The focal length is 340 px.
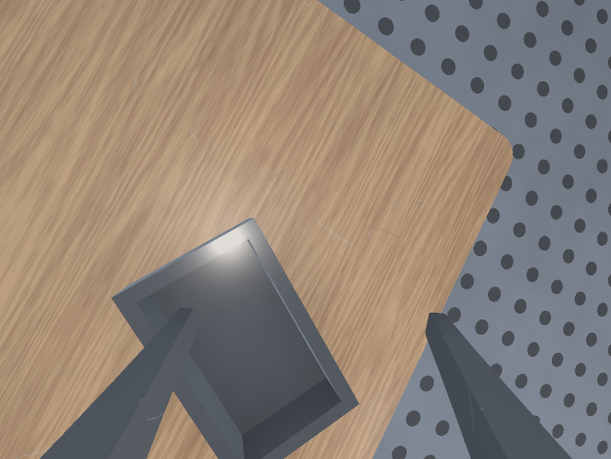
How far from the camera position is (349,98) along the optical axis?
0.671 feet

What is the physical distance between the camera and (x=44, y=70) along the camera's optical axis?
167 millimetres

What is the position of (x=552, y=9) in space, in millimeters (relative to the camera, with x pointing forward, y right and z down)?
(238, 174, -155)

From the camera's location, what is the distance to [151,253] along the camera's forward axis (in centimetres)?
18.1

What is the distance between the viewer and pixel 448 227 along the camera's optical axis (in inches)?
8.82

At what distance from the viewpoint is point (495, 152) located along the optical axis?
0.231 metres

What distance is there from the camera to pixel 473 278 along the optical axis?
0.231 meters

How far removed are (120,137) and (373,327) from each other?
0.181 metres

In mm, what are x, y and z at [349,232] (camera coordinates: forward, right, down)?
(208, 27, 2)

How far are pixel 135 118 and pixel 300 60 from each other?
97 mm

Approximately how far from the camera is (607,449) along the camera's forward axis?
267 millimetres

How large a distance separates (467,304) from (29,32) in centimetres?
29.3

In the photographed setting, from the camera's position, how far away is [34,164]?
6.58 inches

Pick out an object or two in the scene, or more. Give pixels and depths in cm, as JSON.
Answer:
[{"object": "tray", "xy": [242, 346], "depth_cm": 19.2}]

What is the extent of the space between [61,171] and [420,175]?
20.2 cm

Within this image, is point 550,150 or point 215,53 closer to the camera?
point 215,53

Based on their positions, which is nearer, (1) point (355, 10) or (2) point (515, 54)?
(1) point (355, 10)

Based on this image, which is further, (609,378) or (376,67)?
(609,378)
